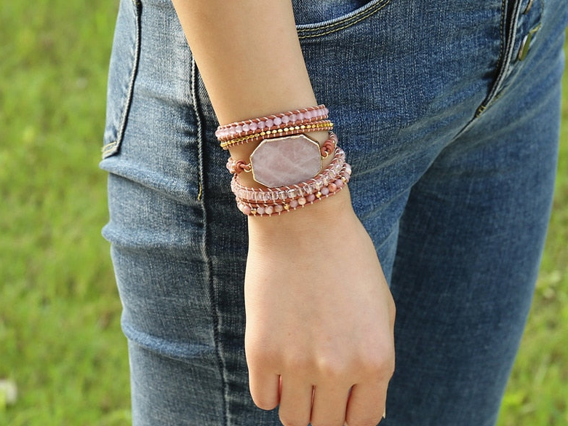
Longest side of the rose quartz stone at (286, 161) — how long, in centimeters? Number only. 4
how wide would u say the layered wrap bracelet at (285, 162) is
[centimeters] Number only. 6
